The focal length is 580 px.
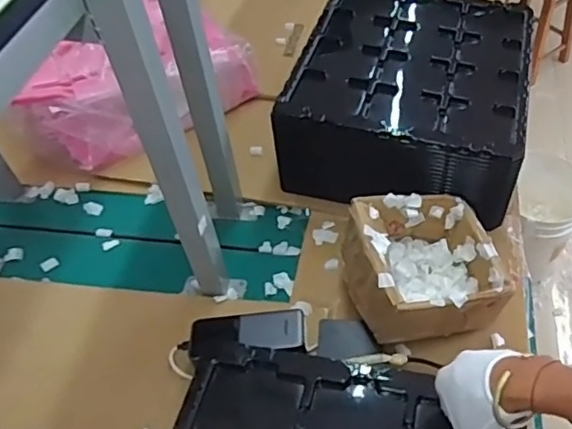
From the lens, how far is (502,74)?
83.4 centimetres

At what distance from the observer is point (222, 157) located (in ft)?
2.647

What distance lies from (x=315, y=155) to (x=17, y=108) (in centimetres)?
45.5

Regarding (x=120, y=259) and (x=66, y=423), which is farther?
(x=120, y=259)

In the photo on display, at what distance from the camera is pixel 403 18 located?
3.063 feet

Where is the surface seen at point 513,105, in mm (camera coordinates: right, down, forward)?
(328, -159, 777)

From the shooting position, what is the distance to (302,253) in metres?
0.854

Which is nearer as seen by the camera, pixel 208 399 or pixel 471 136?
pixel 208 399

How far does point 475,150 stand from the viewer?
0.725 m

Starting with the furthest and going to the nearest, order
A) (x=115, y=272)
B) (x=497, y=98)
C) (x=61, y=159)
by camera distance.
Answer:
1. (x=61, y=159)
2. (x=115, y=272)
3. (x=497, y=98)

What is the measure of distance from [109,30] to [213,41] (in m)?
0.597

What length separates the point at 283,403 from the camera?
598mm

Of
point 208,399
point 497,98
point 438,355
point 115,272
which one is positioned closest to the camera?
point 208,399

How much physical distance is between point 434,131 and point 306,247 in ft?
0.827

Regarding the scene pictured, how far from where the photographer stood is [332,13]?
37.54 inches

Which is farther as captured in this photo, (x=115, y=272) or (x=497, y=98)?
(x=115, y=272)

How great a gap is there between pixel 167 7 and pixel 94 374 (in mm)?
440

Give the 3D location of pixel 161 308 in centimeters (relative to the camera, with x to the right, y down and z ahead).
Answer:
(-15.1, 12.1, 81.0)

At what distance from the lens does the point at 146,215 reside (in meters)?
0.934

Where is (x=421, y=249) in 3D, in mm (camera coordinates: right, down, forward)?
(193, 49, 789)

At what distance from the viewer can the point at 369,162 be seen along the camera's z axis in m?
0.779

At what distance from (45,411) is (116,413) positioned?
0.256ft

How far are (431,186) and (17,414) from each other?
557 millimetres
